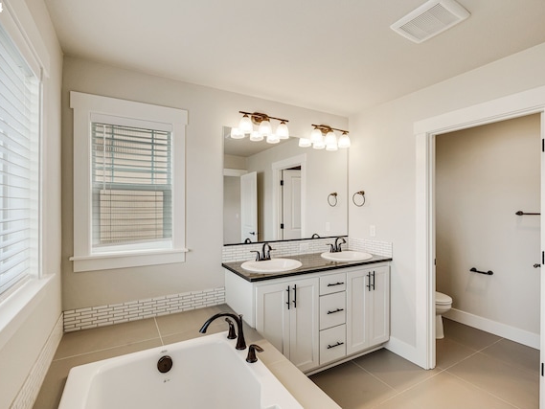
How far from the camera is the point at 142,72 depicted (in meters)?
2.07

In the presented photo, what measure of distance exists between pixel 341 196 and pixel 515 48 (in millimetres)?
1779

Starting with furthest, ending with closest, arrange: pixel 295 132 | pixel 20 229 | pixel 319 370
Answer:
pixel 295 132 → pixel 319 370 → pixel 20 229

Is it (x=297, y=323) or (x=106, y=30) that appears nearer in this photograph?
(x=106, y=30)

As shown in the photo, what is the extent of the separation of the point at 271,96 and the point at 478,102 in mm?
1623

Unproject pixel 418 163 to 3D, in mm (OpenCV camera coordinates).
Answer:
(1269, -361, 2480)

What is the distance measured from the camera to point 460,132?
3403mm

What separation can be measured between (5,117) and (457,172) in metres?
4.03

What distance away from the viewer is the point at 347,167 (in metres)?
3.17

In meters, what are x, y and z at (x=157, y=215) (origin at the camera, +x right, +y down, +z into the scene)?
(-0.89, 0.09, 2.13)

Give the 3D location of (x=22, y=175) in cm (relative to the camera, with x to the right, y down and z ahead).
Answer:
(-108, -12, 118)

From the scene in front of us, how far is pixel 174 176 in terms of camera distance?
2168 millimetres

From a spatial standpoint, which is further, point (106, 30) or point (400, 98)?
point (400, 98)

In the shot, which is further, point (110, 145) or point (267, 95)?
point (267, 95)

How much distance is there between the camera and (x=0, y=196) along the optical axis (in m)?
0.93

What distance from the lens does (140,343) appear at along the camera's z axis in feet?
5.54

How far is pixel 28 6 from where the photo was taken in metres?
1.11

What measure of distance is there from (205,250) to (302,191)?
1.15 metres

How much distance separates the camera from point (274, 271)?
6.88 feet

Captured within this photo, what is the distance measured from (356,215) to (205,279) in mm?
1729

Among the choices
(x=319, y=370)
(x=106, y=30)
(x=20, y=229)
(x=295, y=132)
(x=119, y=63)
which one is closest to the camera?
(x=20, y=229)

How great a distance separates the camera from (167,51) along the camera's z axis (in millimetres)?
1819

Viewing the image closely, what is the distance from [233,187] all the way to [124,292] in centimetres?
116
